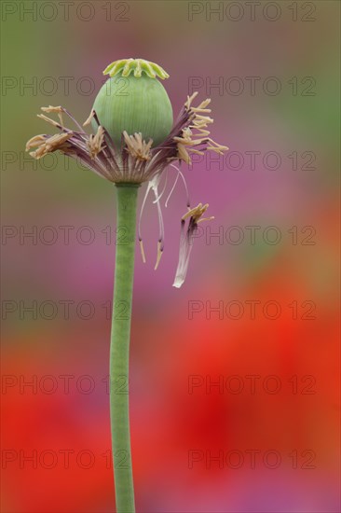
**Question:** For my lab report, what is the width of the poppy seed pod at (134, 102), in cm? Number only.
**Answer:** 2.5

